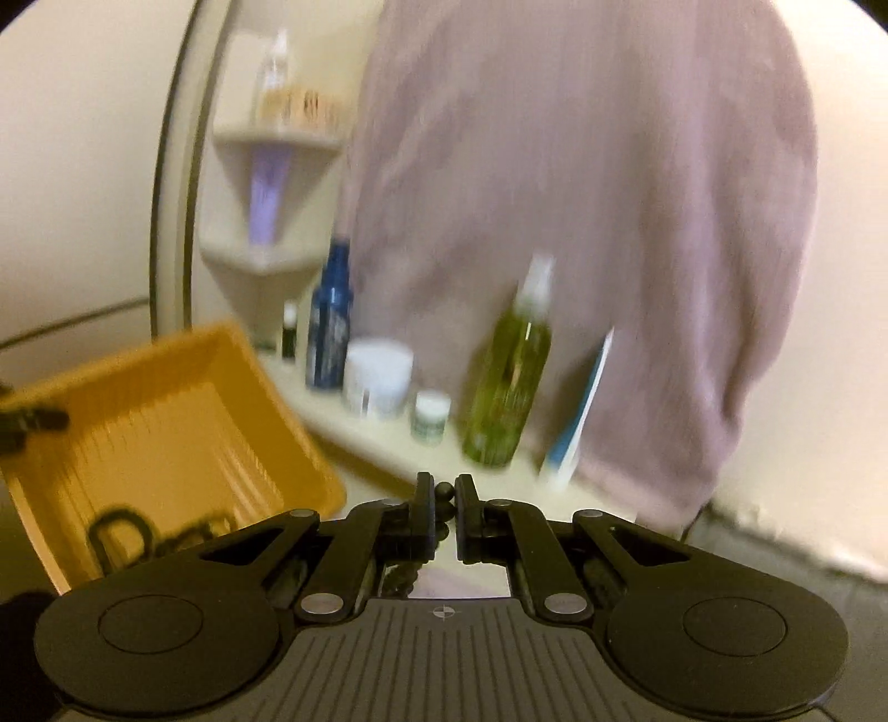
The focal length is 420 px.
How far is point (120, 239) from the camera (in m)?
0.456
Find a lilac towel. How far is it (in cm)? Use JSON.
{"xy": [639, 141], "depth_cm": 25.4}
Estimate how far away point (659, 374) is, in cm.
30.0
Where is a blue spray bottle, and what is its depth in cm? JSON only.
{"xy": [331, 299], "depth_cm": 36.9}
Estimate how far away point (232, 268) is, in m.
0.442
